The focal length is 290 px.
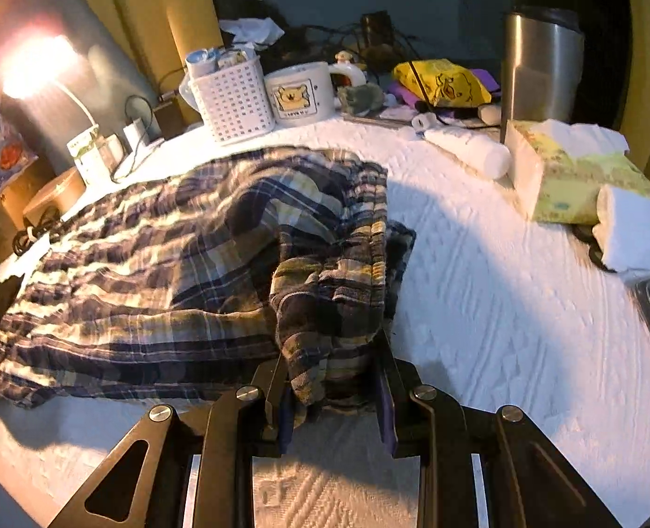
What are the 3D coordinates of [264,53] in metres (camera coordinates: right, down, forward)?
(-0.102, -0.346, 0.375)

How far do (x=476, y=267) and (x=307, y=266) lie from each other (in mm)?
109

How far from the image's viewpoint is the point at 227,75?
30.3 centimetres

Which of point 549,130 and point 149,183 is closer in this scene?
point 549,130

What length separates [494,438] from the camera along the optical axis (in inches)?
2.27

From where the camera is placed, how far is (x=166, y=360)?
0.377 feet

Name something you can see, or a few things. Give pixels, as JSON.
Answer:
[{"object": "pants", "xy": [175, 250]}]

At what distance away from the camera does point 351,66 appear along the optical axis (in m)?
0.338

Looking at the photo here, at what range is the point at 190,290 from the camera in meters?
0.130

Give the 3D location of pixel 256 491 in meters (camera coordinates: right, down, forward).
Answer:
(-0.033, 0.104, 0.099)

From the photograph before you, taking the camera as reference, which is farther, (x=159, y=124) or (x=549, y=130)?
(x=159, y=124)

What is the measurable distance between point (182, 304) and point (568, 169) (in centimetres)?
24.0

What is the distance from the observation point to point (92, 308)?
0.468 feet

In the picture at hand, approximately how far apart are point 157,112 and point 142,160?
0.279ft

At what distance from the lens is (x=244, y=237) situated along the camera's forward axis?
0.128 m

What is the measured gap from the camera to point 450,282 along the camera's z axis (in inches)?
6.09

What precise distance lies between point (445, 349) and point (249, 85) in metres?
0.374

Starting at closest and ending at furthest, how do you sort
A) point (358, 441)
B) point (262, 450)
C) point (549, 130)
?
point (262, 450)
point (358, 441)
point (549, 130)
